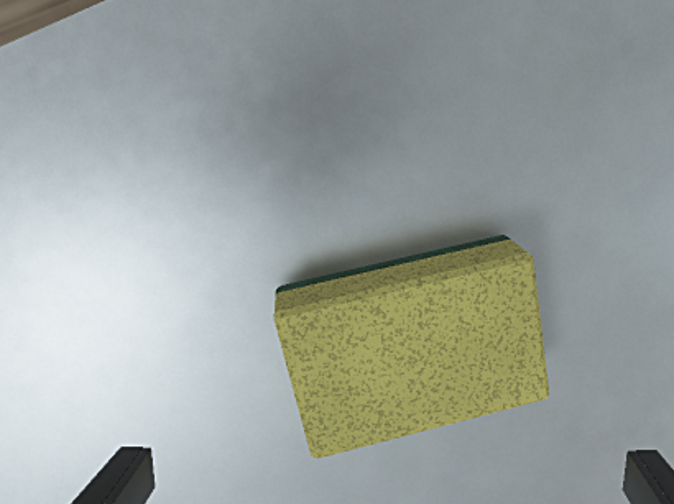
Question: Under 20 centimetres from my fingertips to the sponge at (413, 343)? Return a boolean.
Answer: True

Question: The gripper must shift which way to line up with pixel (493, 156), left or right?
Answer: Right.

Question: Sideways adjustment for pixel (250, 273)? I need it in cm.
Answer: Left 5.1 centimetres.

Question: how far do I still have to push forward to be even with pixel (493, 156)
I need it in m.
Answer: Around 0.110 metres.

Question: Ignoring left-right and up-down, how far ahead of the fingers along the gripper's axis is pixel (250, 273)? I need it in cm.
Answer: Around 9.7 centimetres.

